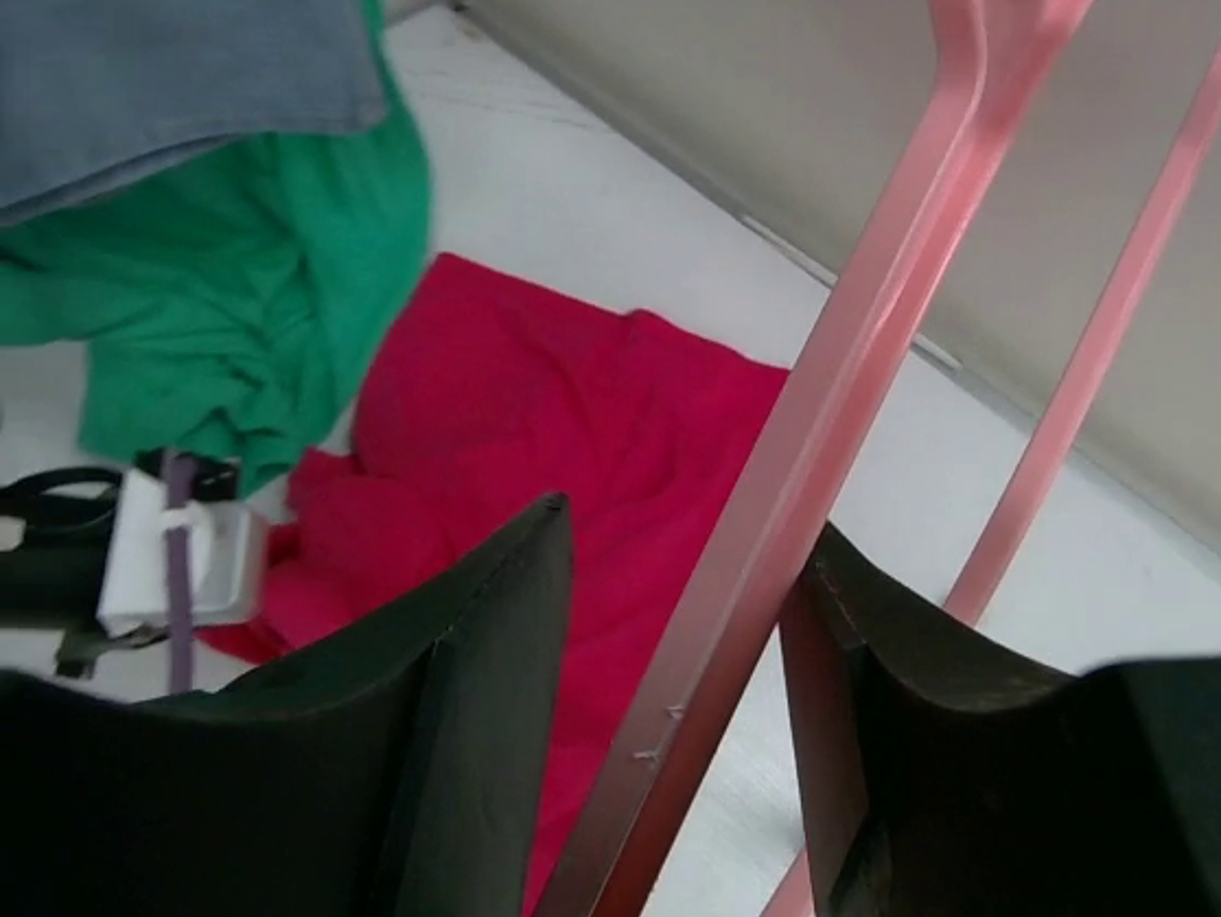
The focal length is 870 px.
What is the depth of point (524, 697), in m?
0.104
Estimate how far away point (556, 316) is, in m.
0.701
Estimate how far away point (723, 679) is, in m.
0.107
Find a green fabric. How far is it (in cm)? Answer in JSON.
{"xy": [230, 289], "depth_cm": 63.2}
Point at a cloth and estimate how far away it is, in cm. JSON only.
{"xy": [513, 392], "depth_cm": 66.4}
